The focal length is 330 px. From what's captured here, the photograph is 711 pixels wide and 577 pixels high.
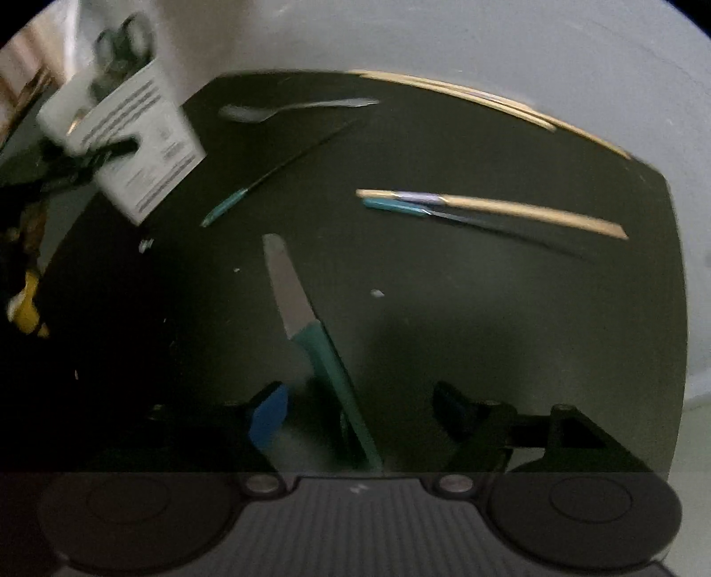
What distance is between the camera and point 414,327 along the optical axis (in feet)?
0.745

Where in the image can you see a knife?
[329, 355]

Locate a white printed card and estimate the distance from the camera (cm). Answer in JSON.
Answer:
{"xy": [142, 138], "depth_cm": 23.3}

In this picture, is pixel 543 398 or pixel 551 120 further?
pixel 551 120

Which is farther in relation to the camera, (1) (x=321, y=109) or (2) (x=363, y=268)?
(1) (x=321, y=109)

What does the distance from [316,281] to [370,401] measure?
0.099 metres

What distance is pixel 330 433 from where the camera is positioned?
0.657ft

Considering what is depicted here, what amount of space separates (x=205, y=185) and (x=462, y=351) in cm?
30.3

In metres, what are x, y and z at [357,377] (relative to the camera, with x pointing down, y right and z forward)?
(0.047, -0.006, 0.216)

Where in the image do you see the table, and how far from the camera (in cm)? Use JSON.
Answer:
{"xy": [489, 311], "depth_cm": 22.6}

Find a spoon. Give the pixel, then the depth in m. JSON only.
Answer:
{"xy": [250, 114], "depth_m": 0.362}

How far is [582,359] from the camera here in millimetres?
203

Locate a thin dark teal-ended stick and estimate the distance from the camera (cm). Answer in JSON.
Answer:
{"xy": [226, 206], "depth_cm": 29.2}

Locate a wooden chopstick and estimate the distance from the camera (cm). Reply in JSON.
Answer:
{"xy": [511, 211], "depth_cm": 25.9}

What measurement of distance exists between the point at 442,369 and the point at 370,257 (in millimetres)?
101

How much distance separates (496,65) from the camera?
29.3 cm

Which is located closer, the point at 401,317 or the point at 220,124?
the point at 401,317

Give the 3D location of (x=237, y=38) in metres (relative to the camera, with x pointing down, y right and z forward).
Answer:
(-0.432, -0.207, 0.372)

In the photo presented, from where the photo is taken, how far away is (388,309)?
23.5 centimetres

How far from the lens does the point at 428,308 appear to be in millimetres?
232

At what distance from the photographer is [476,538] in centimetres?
3.9

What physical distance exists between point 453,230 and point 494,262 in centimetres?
4.3

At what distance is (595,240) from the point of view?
24.1cm
